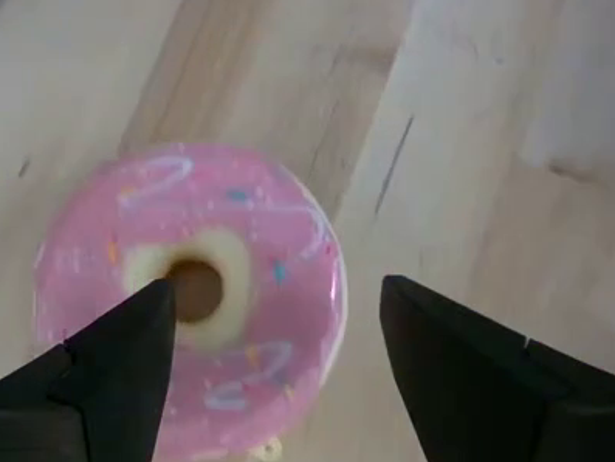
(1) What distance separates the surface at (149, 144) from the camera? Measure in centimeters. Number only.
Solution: 15.4
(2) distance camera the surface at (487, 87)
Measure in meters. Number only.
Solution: 0.168
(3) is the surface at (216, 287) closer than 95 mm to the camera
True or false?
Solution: False
